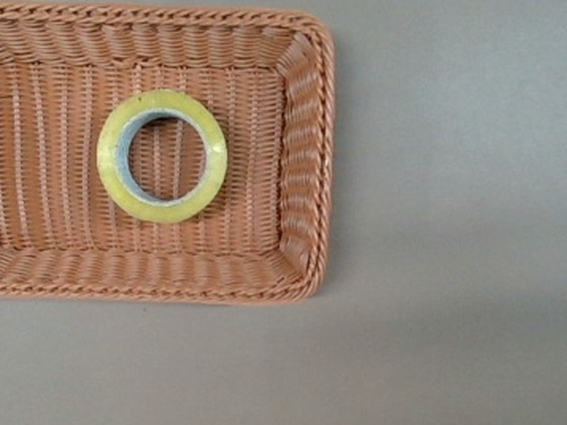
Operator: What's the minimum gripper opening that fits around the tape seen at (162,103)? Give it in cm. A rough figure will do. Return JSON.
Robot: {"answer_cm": 11}
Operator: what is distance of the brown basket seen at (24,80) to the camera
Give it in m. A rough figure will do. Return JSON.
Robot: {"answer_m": 0.56}
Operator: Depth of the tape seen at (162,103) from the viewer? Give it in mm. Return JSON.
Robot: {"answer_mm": 534}
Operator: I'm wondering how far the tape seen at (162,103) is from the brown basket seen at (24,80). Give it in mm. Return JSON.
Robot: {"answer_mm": 138}
